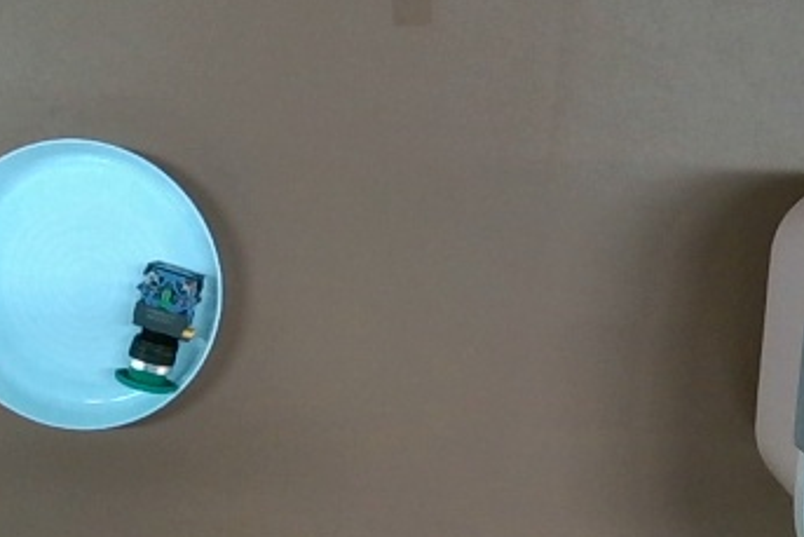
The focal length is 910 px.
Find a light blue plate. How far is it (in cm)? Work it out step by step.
Position in the image: (50, 240)
Edges: (78, 141), (78, 427)
Size in pixels = 427 − 141 = 286 px
Physical size ≈ 18.2 cm
Distance from the camera = focal length × physical size ÷ size in pixels = 910 × 18.2 ÷ 286 = 57.9 cm
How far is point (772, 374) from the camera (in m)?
0.524
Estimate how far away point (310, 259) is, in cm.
57.8
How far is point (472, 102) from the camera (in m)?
0.560
